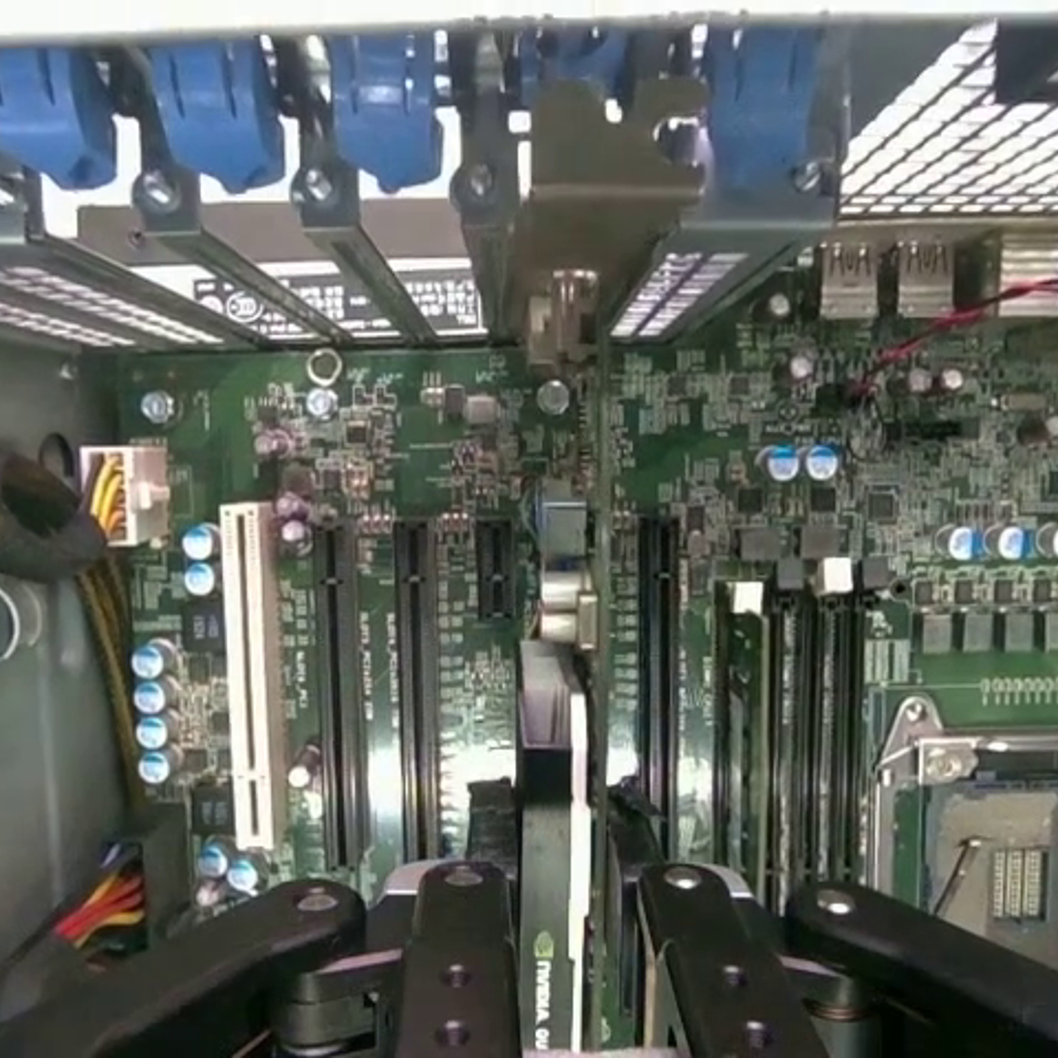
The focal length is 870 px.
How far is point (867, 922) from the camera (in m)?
0.096
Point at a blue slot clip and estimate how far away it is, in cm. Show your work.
Location: (386, 100)
Edges: (333, 118), (436, 106)
Apparent size = sqrt((436 - 333)^2 + (118 - 106)^2) = 104 px
Real size: about 1.1 cm
Depth = focal length * real size / apparent size = 870 * 1.1 / 104 = 9.2 cm
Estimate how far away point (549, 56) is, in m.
0.098
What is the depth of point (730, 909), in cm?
9.8
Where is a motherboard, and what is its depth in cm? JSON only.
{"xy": [1048, 474], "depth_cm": 21.8}
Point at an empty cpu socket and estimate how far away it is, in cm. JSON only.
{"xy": [1015, 849], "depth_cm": 22.5}
